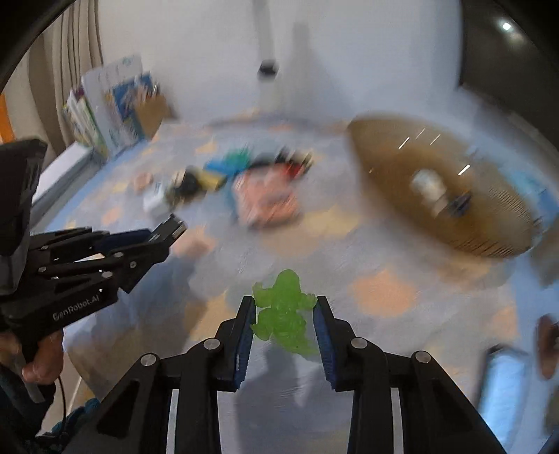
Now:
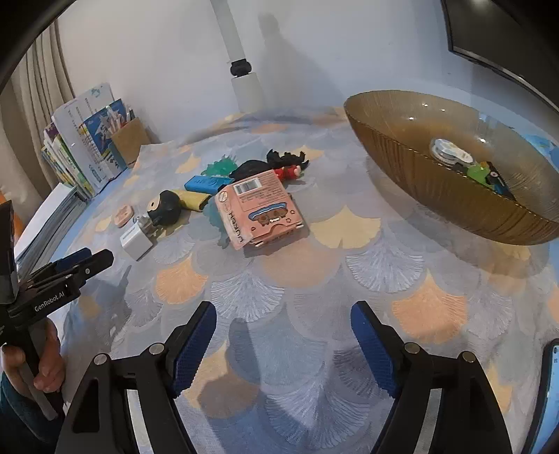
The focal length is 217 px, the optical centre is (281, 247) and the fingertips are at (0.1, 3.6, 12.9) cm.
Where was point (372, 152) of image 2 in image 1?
[364, 167]
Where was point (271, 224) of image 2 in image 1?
[274, 208]
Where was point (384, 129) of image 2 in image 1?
[378, 150]
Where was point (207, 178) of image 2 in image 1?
[225, 163]
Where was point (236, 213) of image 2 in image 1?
[248, 196]
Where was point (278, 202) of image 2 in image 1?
[283, 192]
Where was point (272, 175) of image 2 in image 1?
[281, 170]
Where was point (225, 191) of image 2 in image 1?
[241, 177]
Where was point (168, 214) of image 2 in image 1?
[188, 188]
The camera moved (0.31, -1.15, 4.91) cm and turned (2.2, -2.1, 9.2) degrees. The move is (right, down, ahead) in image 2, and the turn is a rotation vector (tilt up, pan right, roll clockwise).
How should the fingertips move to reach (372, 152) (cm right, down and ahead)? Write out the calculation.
Same point in image 1: (364, 167)
Lens distortion: too large to triangulate
Estimated depth ≈ 14.1 cm
Right of the camera ≈ 6.8 cm
Down from the camera ≈ -7.1 cm
Offset = (right, down, depth) - fingertips = (6.8, -7.1, 14.1) - (0.1, 3.6, 12.9) = (6.7, -10.7, 1.2) cm
Would closing now pinch that exact spot? no
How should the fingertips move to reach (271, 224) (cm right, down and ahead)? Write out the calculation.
Same point in image 1: (274, 208)
Lens distortion: small
Corrected for the turn = (274, 208) rotated by (-2.2, 2.1, -9.2) degrees = (277, 218)
Disparity in x = 277 - 271 = 6 px, too small to triangulate
Estimated depth ≈ 15.6 cm
Right of the camera = (x - centre x) × depth / focal length = (271 - 281) × 15.6 / 217 = -0.7 cm
Down from the camera = (y - centre y) × depth / focal length = (224 - 247) × 15.6 / 217 = -1.7 cm
Offset = (right, down, depth) - fingertips = (-0.7, -1.7, 15.6) - (0.1, 3.6, 12.9) = (-0.8, -5.3, 2.7) cm
Would closing now pinch that exact spot? no
